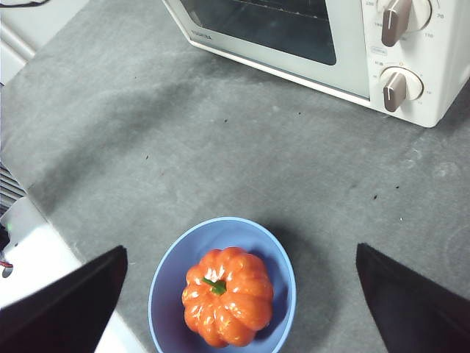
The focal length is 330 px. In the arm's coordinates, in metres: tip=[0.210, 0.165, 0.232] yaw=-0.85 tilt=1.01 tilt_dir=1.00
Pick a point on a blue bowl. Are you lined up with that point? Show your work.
Blue bowl: pixel (165, 295)
Spot straight below the gripper: (335, 334)
Offset right in the image ≈ -0.142 m
Offset up in the image ≈ 0.033 m
Image right, in the arm's axes = (cos(yaw), sin(yaw)) = (cos(-0.85), sin(-0.85)) = (0.660, -0.751)
Image up, in the arm's axes = (-sin(yaw), cos(yaw)) = (0.751, 0.660)
Move = offset right × image right + offset up × image up = -0.142 × (0.660, -0.751) + 0.033 × (0.751, 0.660) = (-0.069, 0.128) m
Goal = tip + move = (0.210, 0.165) + (-0.069, 0.128) = (0.141, 0.293) m
Length of the move = √((-0.069)² + 0.128²) = 0.145 m
Lined up (within 0.02 m)? 0.145 ≥ 0.02, so no
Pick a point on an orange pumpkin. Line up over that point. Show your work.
Orange pumpkin: pixel (228, 304)
Spot straight below the gripper: (335, 334)
Offset right in the image ≈ -0.072 m
Offset up in the image ≈ 0.017 m
Image right, in the arm's axes = (cos(yaw), sin(yaw)) = (cos(-0.85), sin(-0.85)) = (0.660, -0.751)
Image up, in the arm's axes = (-sin(yaw), cos(yaw)) = (0.751, 0.660)
Move = offset right × image right + offset up × image up = -0.072 × (0.660, -0.751) + 0.017 × (0.751, 0.660) = (-0.035, 0.065) m
Goal = tip + move = (0.210, 0.165) + (-0.035, 0.065) = (0.175, 0.230) m
Length of the move = √((-0.035)² + 0.065²) = 0.074 m
Lined up to begin with (within 0.02 m)? 0.074 ≥ 0.02, so no
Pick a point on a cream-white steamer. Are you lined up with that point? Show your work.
Cream-white steamer: pixel (345, 44)
Spot straight below the gripper: (335, 334)
Offset right in the image ≈ 0.059 m
Offset up in the image ≈ 0.211 m
Image right, in the arm's axes = (cos(yaw), sin(yaw)) = (cos(-0.85), sin(-0.85)) = (0.660, -0.751)
Image up, in the arm's axes = (-sin(yaw), cos(yaw)) = (0.751, 0.660)
Move = offset right × image right + offset up × image up = 0.059 × (0.660, -0.751) + 0.211 × (0.751, 0.660) = (0.197, 0.095) m
Goal = tip + move = (0.210, 0.165) + (0.197, 0.095) = (0.407, 0.260) m
Length of the move = √(0.197² + 0.095²) = 0.219 m
Lined up (within 0.02 m)? 0.219 ≥ 0.02, so no
